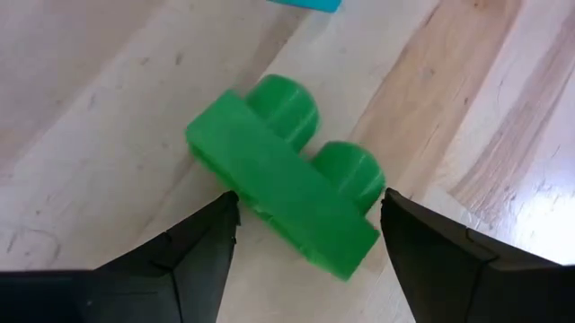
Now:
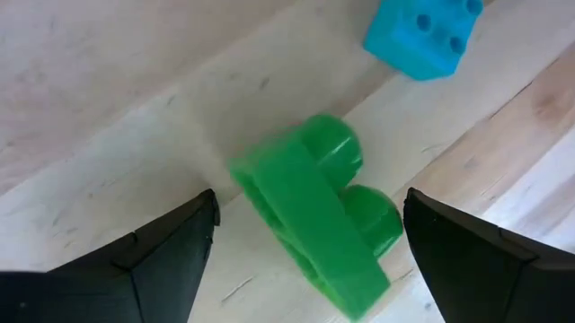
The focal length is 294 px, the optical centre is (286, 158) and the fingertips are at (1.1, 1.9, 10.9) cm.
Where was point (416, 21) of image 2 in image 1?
out of view
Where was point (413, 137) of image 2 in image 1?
[353, 65]
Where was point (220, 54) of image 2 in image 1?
[128, 47]
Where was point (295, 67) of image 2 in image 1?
[204, 36]
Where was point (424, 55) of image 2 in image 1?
out of view
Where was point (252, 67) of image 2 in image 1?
[161, 49]
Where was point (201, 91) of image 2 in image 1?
[120, 83]
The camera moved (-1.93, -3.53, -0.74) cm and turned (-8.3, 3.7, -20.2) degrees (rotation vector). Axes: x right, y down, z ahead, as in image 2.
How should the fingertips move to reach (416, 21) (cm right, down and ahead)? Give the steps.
Same point in image 1: out of view, so can't triangulate
Depth ≈ 9.6 cm
Right of the camera = (x − centre x) × depth / focal length = (416 − 286) × 9.6 / 294 = 4.2 cm
Down from the camera = (y − centre y) × depth / focal length = (21 − 158) × 9.6 / 294 = -4.5 cm
From the fingertips = (right, down, depth) − fingertips = (4.2, -4.5, 9.6) − (1.1, 1.9, 10.9) = (3.1, -6.4, -1.3) cm
If I closed now, would that point be between the fingertips? no
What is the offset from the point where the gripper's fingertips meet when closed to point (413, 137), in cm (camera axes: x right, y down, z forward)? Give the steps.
Same point in image 1: (353, 65)
Lens distortion: small
With the camera's turn undone = (353, 65) rotated by (8.3, -3.7, 20.2) degrees = (373, 46)
Parallax in y = 46 − 137 = -91 px
Pixels from centre = 46 − 158 = -112 px
Depth = (focal length × move down − pixels from centre × move ahead) / parallax = (294 × (-3.53) − (-112) × (-0.74)) / (-91) = (-1037.82 − 82.88) / (-91) = -1120.7 / (-91) = 12.3 cm
Right of the camera = (x − centre x) × depth / focal length = (413 − 286) × 12.3 / 294 = 5.3 cm
Down from the camera = (y − centre y) × depth / focal length = (137 − 158) × 12.3 / 294 = -0.9 cm
From the fingertips = (right, down, depth) − fingertips = (5.3, -0.9, 12.3) − (1.1, 1.9, 10.9) = (4.2, -2.8, 1.4) cm
If I closed now, would that point be between the fingertips? no
